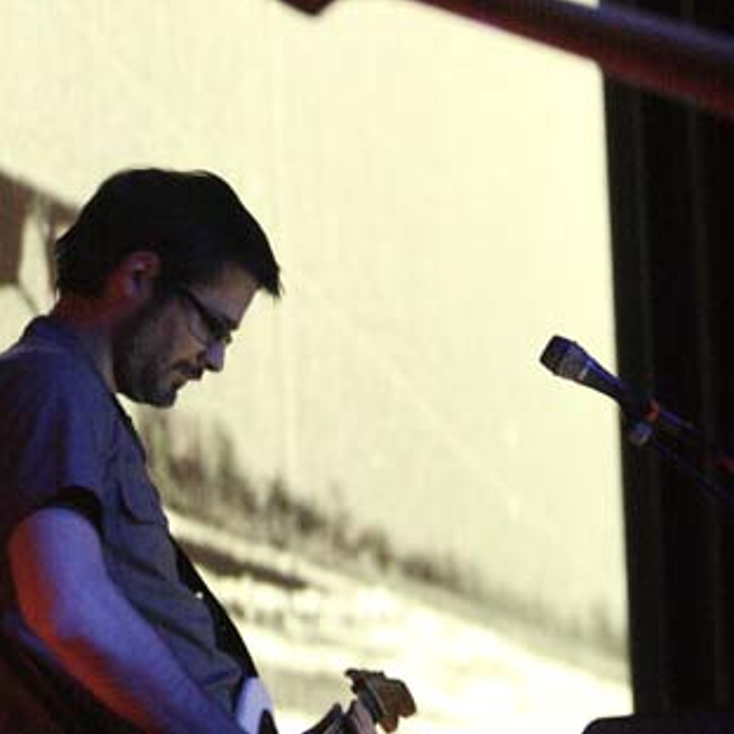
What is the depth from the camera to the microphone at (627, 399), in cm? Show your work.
Edge pixels: (546, 342), (683, 441)
Actual span parallel to the image plane ≈ 21.8 cm
Span in the image = √((683 − 546)² + (441 − 342)²) = 169 px
Focal length ≈ 4690 px
Distance = focal length × actual span / span in the image = 4690 × 21.8 / 169 = 605.0 cm
